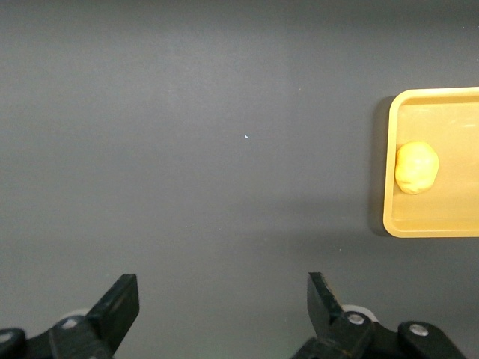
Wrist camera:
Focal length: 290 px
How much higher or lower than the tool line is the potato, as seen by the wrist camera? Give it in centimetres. 5.8cm up
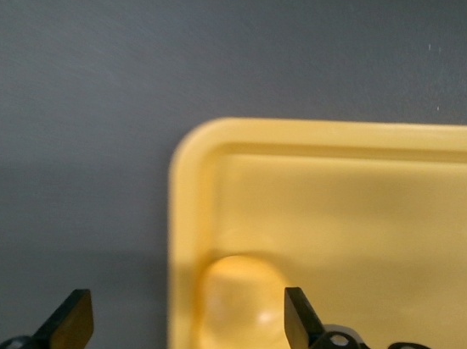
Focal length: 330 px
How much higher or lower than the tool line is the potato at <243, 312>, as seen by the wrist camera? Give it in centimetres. 1.5cm down
